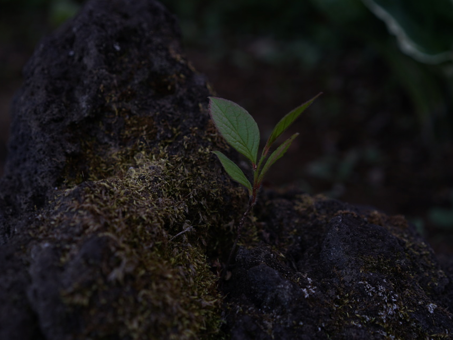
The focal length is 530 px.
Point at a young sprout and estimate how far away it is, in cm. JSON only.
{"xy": [249, 146], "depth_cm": 26.3}
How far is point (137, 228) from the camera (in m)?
0.247
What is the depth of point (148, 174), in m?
0.281
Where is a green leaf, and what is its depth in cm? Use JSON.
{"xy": [236, 127], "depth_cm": 26.1}
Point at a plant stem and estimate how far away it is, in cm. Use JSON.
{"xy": [241, 224], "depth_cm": 27.2}
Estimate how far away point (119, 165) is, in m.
0.302
